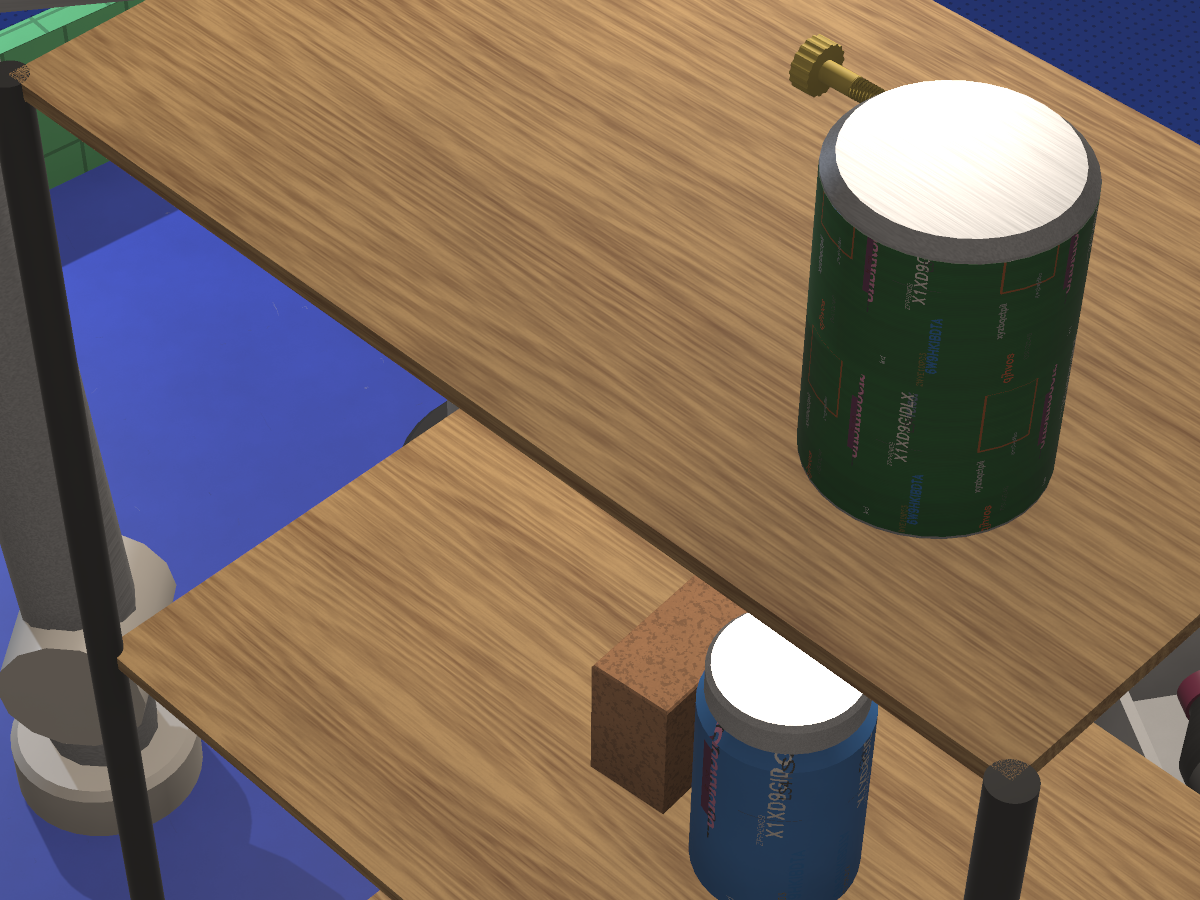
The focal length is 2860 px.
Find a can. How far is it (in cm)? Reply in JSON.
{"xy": [943, 306], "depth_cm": 73.7}
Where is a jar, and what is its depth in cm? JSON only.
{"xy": [777, 770], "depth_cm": 99.4}
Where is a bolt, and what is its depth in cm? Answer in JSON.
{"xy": [827, 71], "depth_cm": 93.5}
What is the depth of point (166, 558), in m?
1.590
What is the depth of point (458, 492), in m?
1.217
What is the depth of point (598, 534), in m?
1.200
